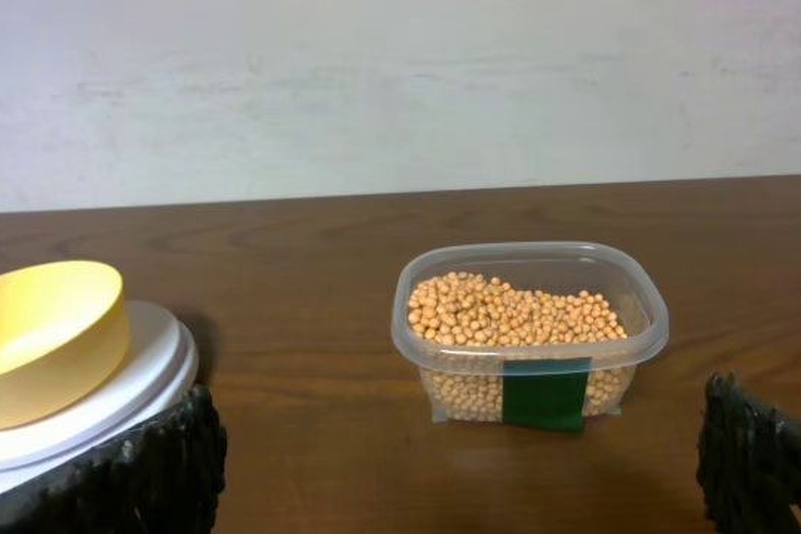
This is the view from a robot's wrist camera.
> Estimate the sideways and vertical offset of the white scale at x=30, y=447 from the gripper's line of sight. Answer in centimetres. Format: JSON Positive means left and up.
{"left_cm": 23.2, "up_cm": -12.8}
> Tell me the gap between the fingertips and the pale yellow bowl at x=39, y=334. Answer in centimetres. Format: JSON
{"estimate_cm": 35.6}
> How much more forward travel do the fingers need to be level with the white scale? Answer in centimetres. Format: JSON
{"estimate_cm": 12.2}
